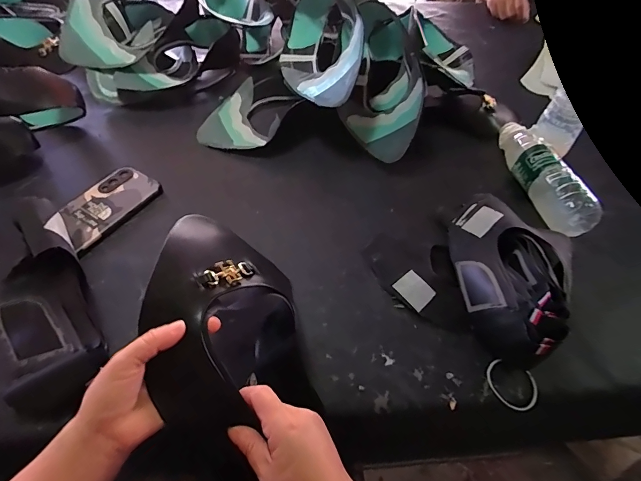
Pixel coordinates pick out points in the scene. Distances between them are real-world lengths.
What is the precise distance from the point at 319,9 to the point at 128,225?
0.505 m

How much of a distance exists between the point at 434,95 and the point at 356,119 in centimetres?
23.4

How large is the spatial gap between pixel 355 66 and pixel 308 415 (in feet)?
1.531

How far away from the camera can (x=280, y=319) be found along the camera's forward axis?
388 millimetres

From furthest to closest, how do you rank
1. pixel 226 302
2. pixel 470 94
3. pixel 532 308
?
1. pixel 470 94
2. pixel 532 308
3. pixel 226 302

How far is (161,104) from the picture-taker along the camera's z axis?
67.2 cm

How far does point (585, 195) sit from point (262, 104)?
1.711ft

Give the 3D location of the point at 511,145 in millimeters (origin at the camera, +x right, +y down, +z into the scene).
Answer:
(310, -154, 610)

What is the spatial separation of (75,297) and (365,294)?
12.90 inches

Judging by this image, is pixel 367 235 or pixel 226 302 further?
pixel 367 235

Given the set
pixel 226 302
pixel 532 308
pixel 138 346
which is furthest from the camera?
pixel 532 308

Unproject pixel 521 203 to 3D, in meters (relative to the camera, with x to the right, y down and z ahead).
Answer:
(0.307, -0.057, 0.572)

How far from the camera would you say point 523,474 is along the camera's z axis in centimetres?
94.9

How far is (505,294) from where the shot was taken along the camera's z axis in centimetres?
40.3

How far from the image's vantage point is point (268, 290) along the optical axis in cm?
35.7

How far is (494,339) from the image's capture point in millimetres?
400

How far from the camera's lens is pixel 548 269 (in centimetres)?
41.2

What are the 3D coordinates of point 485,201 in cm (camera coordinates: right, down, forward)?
(22.6, -5.4, 51.5)

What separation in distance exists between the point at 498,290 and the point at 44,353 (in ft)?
1.556

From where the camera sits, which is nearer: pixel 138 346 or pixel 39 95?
pixel 138 346

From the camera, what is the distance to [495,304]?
0.404 meters

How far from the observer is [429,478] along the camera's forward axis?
92.0 cm
